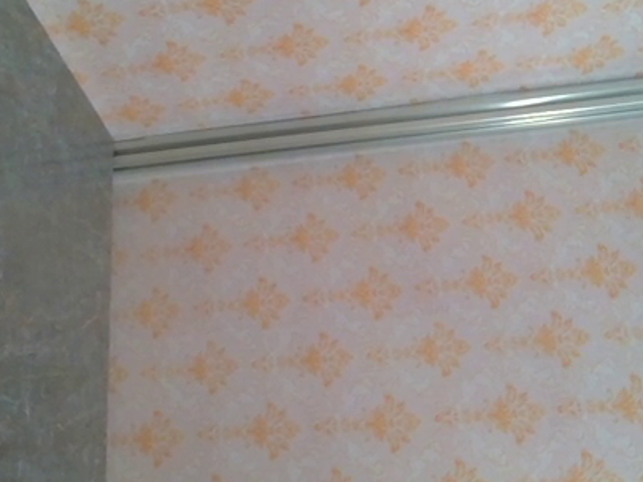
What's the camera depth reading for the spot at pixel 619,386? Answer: 65.1 cm.
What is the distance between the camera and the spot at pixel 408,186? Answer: 74.0 cm.
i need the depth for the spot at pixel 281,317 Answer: 68.6 cm.
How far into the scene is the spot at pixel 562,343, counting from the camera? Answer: 66.9 cm.
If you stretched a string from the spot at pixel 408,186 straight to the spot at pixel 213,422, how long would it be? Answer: 34.5 cm.
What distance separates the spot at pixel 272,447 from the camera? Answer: 63.2 cm.
